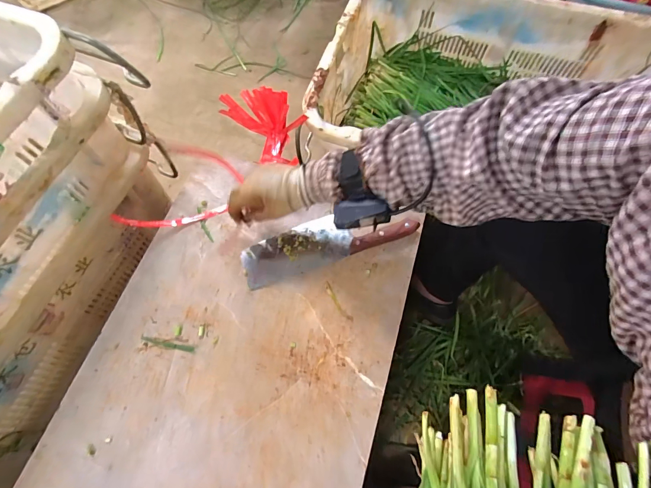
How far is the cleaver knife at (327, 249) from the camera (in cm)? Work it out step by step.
Opposite edges: (246, 284), (417, 221)
Physical span parallel to the image plane ≈ 29.4 cm
Span in the image = √((417 - 246)² + (284 - 221)²) = 182 px
Focal length ≈ 340 px
Depth = focal length · physical span / span in the image = 340 · 29.4 / 182 = 54.9 cm
